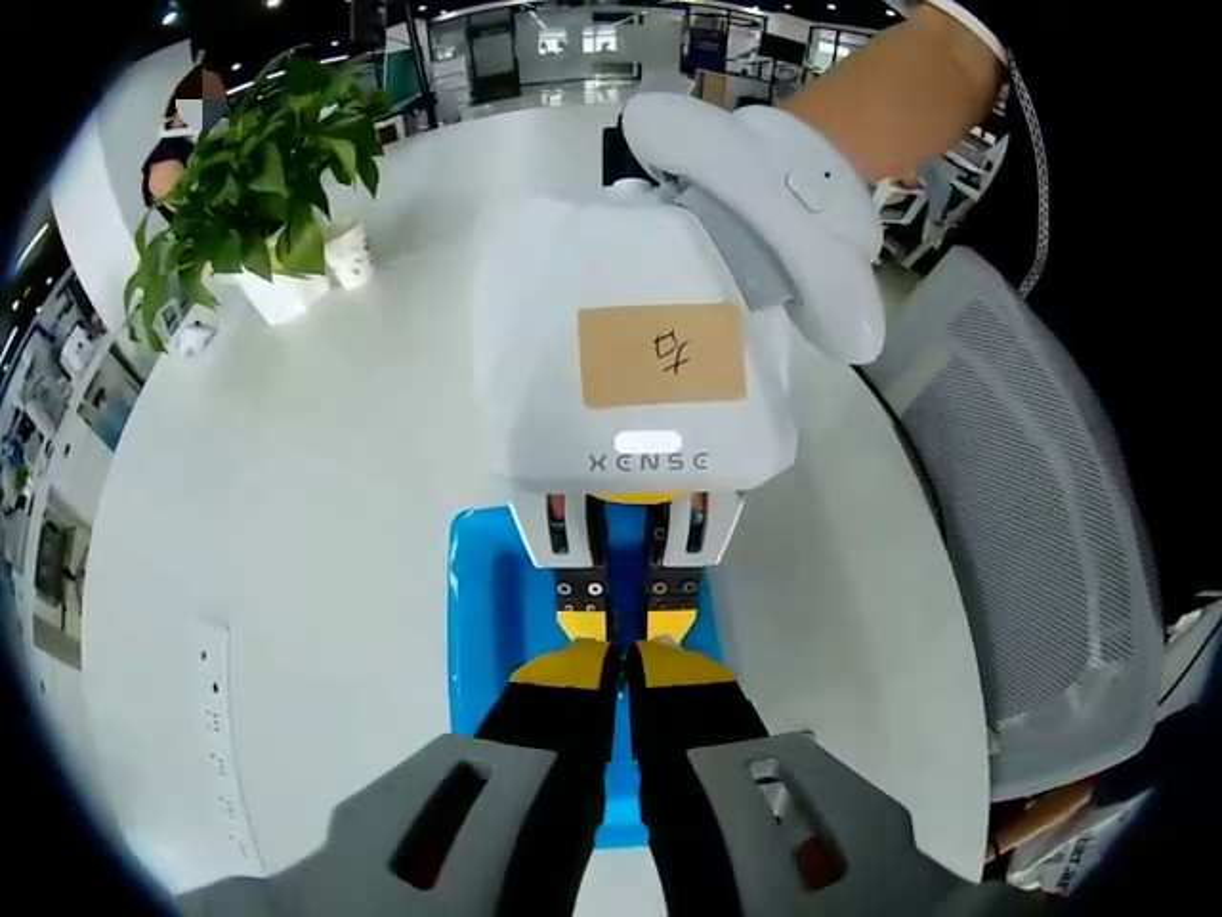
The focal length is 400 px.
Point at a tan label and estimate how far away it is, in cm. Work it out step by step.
Position in the image: (646, 354)
Endpoints: (582, 358), (744, 349)
Apparent size = √((744 − 582)² + (358 − 349)²) = 162 px
Physical size ≈ 2.4 cm
Depth = focal length × physical size / apparent size = 400 × 2.4 / 162 = 5.9 cm
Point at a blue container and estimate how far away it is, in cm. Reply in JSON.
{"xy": [503, 600], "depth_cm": 21.4}
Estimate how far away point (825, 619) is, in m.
0.210
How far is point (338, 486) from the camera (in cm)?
25.5
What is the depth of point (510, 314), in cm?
6.3
